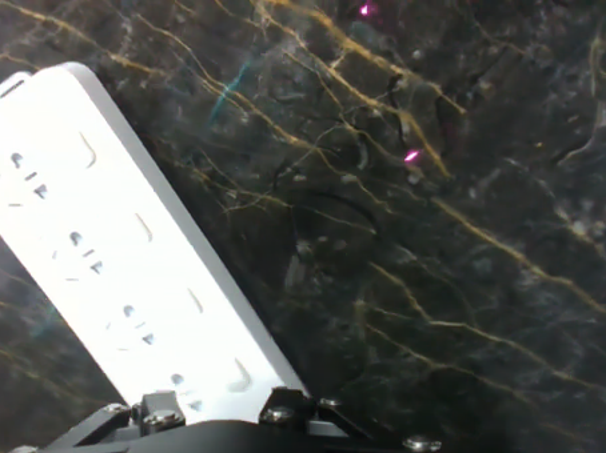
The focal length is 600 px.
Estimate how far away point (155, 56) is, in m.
0.267
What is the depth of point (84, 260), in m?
0.271
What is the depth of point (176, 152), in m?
0.280
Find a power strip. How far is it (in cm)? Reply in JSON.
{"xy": [55, 168], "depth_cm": 25.8}
